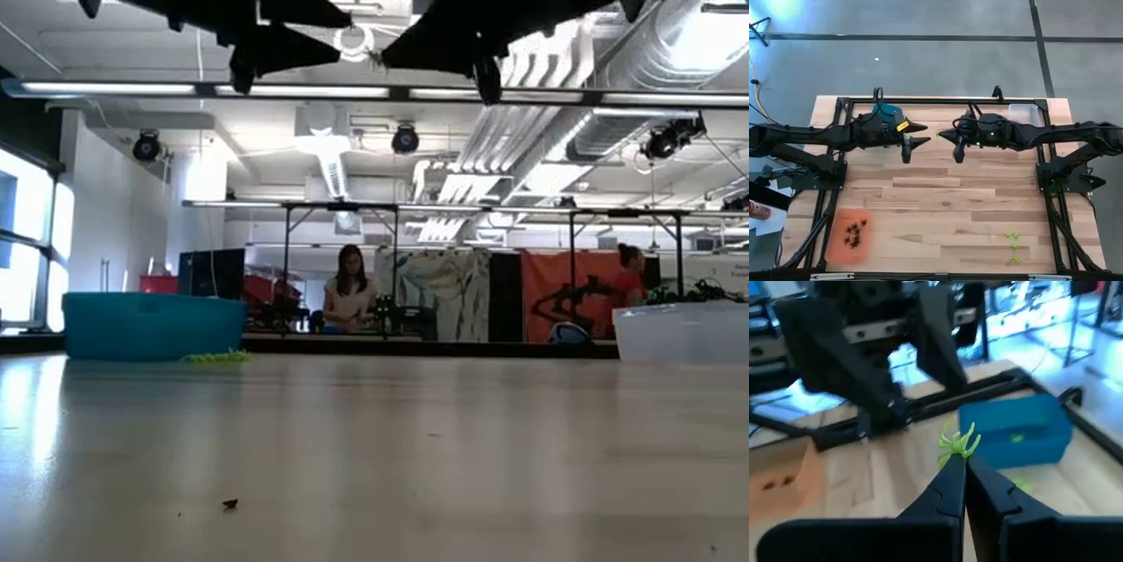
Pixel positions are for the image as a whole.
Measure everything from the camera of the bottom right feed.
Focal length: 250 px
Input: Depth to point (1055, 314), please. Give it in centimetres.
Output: 316.7 centimetres
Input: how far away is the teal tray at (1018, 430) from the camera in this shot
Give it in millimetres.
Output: 517 millimetres
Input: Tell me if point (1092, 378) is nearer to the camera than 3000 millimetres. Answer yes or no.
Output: yes
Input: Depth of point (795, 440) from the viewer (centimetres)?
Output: 51.8 centimetres
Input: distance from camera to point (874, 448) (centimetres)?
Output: 55.3 centimetres
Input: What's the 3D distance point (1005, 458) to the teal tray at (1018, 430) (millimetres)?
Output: 113 millimetres
